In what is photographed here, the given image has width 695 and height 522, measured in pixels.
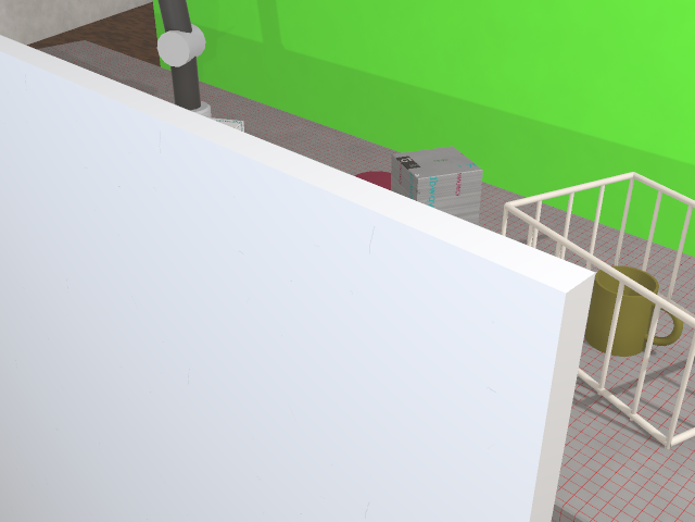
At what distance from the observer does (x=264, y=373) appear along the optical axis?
17.36 inches

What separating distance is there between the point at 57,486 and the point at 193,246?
0.518 metres

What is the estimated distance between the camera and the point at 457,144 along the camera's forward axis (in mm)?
1642

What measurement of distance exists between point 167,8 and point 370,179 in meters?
0.506

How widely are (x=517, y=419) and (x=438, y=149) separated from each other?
60.6 centimetres

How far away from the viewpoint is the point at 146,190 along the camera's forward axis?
1.527 feet

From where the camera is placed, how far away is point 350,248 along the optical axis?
348 millimetres

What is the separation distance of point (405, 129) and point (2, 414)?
1.084 metres

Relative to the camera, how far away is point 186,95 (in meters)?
1.524

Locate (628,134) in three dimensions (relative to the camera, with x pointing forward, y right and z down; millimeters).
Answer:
(1360, 487, -219)

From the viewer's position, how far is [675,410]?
0.743 meters

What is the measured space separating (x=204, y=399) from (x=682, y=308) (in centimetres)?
68.6

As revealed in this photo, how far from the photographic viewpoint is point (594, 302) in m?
0.897

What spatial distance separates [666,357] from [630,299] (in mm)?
94

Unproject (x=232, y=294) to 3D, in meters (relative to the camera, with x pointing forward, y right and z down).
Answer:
(0.435, -0.063, 0.018)

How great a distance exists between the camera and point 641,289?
0.747 meters

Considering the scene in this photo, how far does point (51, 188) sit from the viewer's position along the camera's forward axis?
567 mm

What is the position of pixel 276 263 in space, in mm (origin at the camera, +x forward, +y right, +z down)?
(394, -35, 1)
